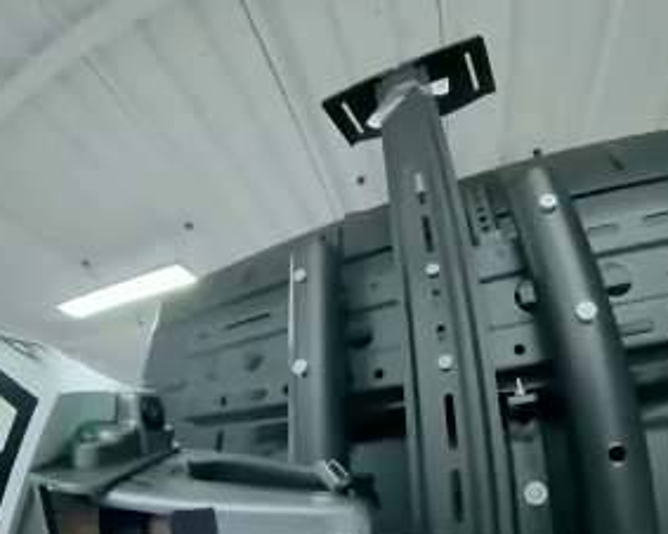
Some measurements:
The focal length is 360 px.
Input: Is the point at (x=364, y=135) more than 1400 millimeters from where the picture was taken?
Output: no
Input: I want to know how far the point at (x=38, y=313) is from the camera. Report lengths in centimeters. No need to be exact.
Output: 299 centimeters
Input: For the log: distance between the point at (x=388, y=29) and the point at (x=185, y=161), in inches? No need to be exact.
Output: 47 inches
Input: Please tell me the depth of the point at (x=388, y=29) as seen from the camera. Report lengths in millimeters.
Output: 1396 millimeters
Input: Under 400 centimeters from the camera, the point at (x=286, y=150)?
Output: yes
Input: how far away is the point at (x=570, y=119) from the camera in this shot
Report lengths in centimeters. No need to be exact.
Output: 166 centimeters
